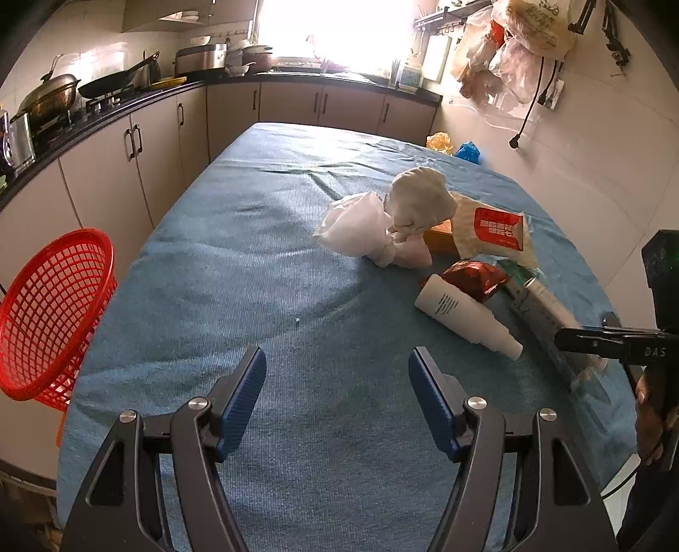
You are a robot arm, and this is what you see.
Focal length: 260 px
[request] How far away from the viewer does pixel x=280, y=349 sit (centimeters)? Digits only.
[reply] 15.7
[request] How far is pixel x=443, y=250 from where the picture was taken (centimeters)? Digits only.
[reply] 25.6
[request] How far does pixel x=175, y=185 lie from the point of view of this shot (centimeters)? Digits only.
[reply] 112.0
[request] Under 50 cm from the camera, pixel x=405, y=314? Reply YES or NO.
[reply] YES
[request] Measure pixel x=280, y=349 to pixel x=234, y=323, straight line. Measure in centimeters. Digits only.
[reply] 3.7
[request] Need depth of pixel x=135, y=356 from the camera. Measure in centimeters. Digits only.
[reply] 12.7
